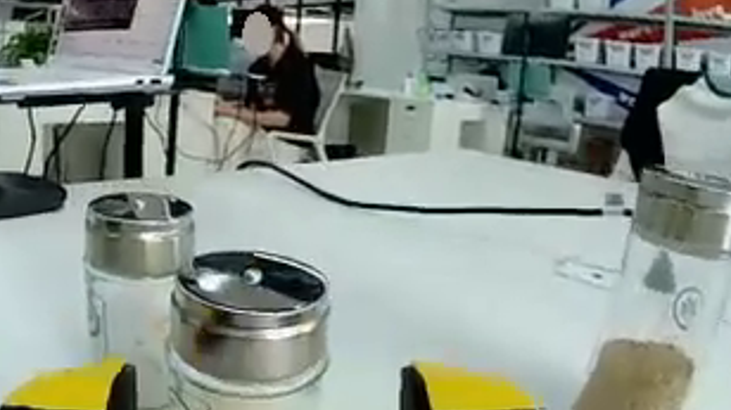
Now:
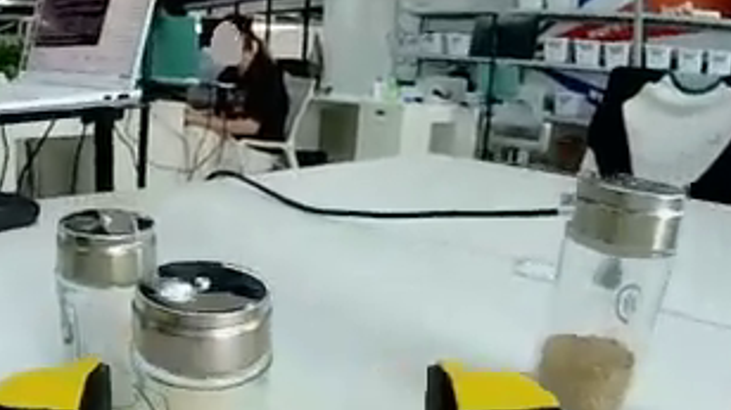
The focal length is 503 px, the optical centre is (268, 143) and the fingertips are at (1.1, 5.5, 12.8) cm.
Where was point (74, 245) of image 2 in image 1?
[104, 230]
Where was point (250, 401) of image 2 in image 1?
out of view
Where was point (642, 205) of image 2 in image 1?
[712, 201]
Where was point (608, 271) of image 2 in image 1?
[660, 274]
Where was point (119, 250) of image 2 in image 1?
[153, 236]
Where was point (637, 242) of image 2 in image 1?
[708, 241]
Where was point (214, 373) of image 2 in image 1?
[264, 379]
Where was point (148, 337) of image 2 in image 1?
[189, 336]
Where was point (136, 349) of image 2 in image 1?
[173, 348]
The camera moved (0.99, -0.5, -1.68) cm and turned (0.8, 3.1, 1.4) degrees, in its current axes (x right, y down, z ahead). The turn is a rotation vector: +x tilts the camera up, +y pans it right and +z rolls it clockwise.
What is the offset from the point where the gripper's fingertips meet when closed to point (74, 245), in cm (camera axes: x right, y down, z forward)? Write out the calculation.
In image 1: (104, 230)
Lens distortion: too large to triangulate
Depth by eye ≈ 19.1 cm
Right of the camera ≈ -7.9 cm
Down from the camera ≈ 4.1 cm
Offset = (right, down, depth) - fingertips = (-7.9, 4.1, 19.1) - (1.1, 5.5, 12.8) = (-9.0, -1.4, 6.3) cm
Between the fingers? no
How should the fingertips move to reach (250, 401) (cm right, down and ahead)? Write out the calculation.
In image 1: out of view, so can't triangulate
Depth by eye ≈ 14.1 cm
Right of the camera ≈ -0.6 cm
Down from the camera ≈ 8.0 cm
Offset = (right, down, depth) - fingertips = (-0.6, 8.0, 14.1) - (1.1, 5.5, 12.8) = (-1.7, 2.5, 1.3) cm
Between the fingers? no
